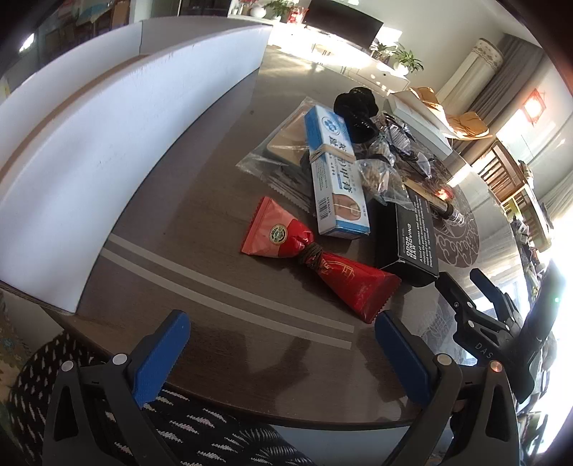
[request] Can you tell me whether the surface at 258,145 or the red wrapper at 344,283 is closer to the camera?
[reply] The red wrapper at 344,283
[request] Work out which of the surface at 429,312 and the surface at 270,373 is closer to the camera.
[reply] The surface at 270,373
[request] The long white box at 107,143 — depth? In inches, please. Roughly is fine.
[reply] 4 inches
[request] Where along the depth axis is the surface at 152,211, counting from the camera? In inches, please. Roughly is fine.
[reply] 5 inches
